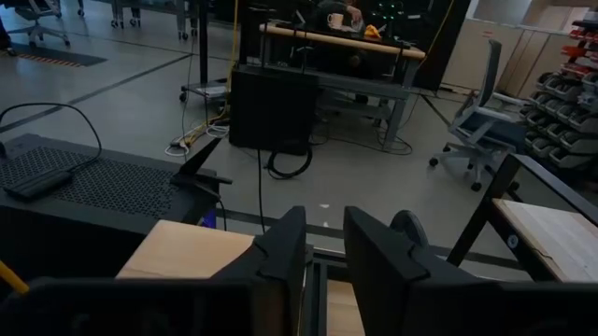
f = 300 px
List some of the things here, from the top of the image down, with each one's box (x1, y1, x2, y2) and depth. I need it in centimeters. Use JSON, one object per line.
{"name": "white mug", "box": [327, 13, 344, 27], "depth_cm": 256.4}
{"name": "storage bin rack", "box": [520, 21, 598, 178], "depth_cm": 274.4}
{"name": "wooden workbench", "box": [260, 23, 426, 60], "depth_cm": 232.8}
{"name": "orange object", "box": [364, 24, 381, 38], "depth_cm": 264.9}
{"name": "gray office chair", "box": [429, 39, 527, 191], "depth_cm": 228.6}
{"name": "orange object", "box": [562, 46, 587, 57], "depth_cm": 290.1}
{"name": "black perforated metal box", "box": [0, 134, 214, 279], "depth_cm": 57.1}
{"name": "black antenna", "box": [170, 138, 233, 202], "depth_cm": 70.9}
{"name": "coiled black cable", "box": [265, 145, 313, 180], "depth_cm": 221.1}
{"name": "wooden workbench", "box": [117, 220, 363, 336], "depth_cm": 30.7}

